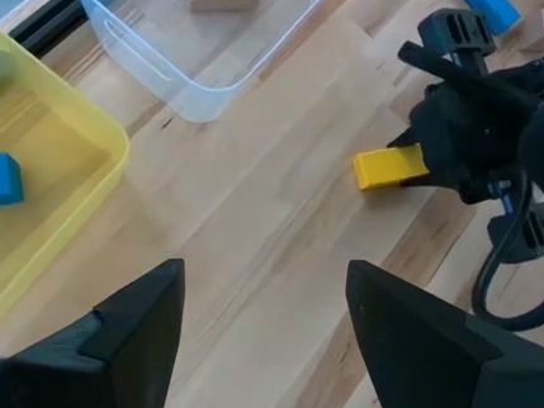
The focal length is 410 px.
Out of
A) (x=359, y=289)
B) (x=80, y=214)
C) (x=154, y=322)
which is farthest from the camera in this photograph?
(x=80, y=214)

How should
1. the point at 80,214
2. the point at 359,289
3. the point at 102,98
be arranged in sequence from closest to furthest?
the point at 359,289
the point at 80,214
the point at 102,98

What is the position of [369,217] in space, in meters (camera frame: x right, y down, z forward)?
(0.082, 0.011, 0.359)

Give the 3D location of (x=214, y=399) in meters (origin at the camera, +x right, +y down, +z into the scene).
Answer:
(-0.042, 0.144, 0.297)

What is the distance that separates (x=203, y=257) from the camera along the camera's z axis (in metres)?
0.31

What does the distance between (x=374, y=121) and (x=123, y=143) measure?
8.75 inches

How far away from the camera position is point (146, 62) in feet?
0.92

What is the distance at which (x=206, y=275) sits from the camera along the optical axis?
0.31 meters

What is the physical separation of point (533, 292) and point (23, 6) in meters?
0.50

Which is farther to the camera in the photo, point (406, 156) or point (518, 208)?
point (406, 156)

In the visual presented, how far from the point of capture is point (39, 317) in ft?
0.90

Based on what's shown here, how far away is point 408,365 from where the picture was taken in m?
0.08

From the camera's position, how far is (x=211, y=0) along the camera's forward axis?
337 mm

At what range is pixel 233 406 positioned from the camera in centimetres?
30.0

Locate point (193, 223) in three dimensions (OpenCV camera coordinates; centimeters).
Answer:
(-6.2, 1.5, 31.7)

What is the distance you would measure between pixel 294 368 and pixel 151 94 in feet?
0.80

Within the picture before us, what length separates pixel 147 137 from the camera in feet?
1.05

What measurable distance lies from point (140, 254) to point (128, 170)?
0.215ft

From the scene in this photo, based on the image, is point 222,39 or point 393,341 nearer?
point 393,341

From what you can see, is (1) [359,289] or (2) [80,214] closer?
(1) [359,289]

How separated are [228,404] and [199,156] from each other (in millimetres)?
191

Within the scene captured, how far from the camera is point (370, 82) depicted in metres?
0.38

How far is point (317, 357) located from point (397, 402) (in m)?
0.25
